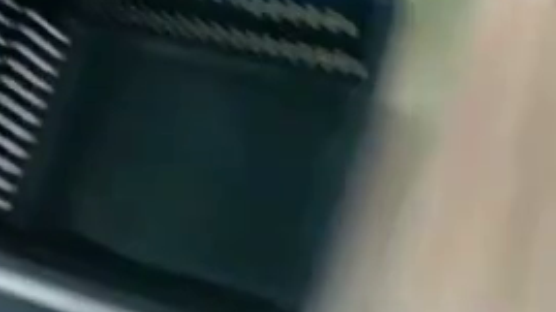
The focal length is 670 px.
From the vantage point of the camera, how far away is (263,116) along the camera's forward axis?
41.3 cm

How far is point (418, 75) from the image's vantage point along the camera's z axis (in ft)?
1.34

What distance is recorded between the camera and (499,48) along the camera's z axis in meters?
0.40

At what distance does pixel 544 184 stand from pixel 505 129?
1.60 inches

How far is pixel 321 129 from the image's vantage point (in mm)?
398

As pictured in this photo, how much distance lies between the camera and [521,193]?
1.215 ft

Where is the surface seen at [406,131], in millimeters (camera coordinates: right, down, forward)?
(78, -15, 402)

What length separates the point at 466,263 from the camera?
368 millimetres

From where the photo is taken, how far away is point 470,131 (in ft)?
1.28

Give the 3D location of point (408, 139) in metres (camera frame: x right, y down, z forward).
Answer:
(0.079, -0.010, 0.400)

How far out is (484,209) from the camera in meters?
0.37

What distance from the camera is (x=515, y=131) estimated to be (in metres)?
0.38

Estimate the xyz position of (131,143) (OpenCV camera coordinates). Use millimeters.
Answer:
(-88, -6, 435)
